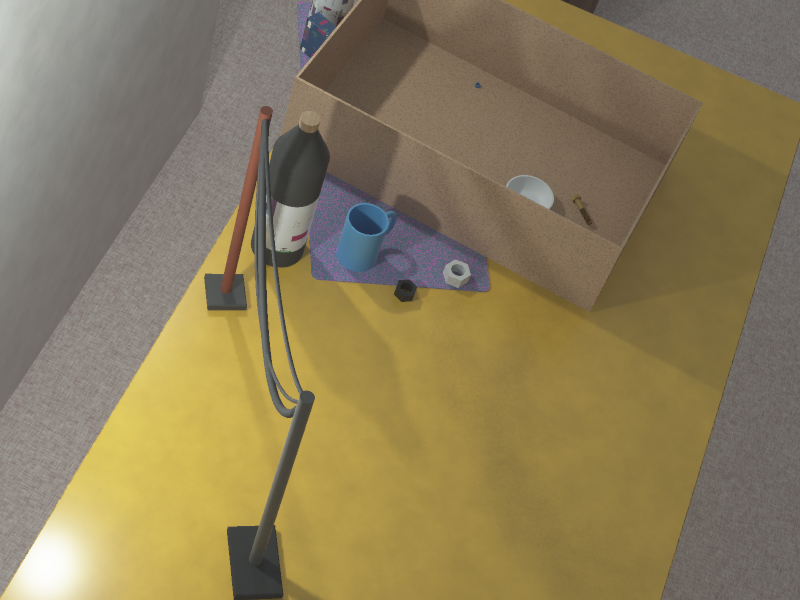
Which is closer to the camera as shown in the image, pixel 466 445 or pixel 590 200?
pixel 466 445

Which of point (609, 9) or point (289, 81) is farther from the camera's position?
point (609, 9)

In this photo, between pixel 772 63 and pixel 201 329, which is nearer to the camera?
pixel 201 329

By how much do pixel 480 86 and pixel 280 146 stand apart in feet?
2.086

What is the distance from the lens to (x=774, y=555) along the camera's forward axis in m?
3.454

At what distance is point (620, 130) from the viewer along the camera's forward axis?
3008mm

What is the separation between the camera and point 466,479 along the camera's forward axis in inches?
99.45

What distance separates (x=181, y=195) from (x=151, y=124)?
0.270 meters

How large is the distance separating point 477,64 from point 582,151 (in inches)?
10.14

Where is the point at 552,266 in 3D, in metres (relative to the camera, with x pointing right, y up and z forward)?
(0.251, 0.055, 2.738)

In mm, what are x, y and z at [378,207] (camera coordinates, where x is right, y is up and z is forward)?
(-35, 149, 2682)

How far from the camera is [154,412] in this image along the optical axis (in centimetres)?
247.6

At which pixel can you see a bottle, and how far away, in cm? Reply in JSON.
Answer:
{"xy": [295, 188], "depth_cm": 253.2}

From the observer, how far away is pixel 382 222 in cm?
269.0

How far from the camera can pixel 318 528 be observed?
242.0 cm

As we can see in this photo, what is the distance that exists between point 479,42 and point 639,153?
1.161ft

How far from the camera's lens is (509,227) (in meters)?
2.722

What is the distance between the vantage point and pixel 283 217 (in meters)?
2.589
